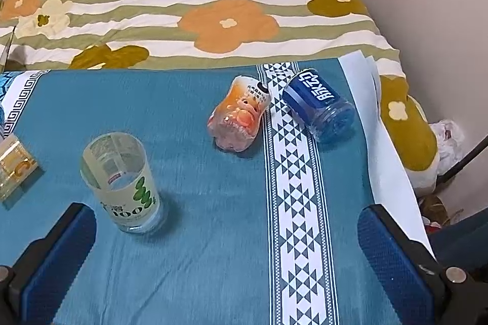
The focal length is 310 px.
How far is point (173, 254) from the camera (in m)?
0.311
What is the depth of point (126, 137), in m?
0.286
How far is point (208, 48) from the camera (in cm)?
82.7
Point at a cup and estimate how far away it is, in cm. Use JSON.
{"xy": [115, 170], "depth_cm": 30.7}
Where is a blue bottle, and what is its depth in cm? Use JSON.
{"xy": [329, 117], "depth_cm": 36.0}
